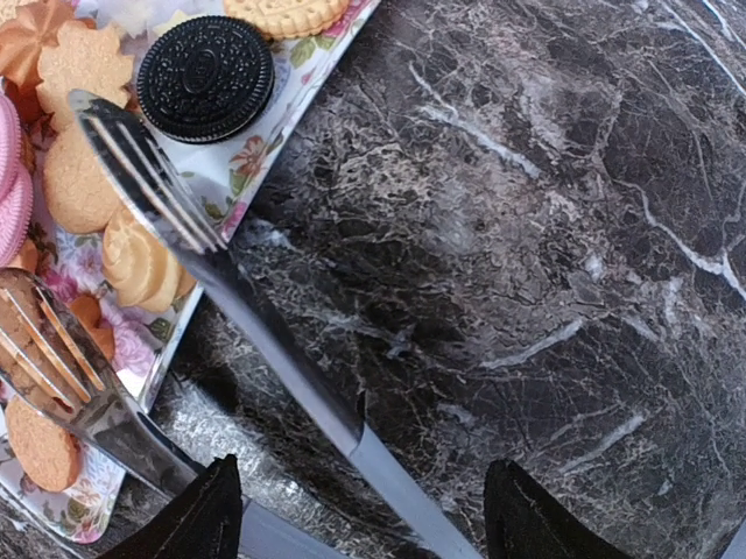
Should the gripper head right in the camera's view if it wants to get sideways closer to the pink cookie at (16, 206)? no
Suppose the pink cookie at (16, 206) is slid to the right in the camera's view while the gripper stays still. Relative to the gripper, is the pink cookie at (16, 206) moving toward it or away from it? toward it
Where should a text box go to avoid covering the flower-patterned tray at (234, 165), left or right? right
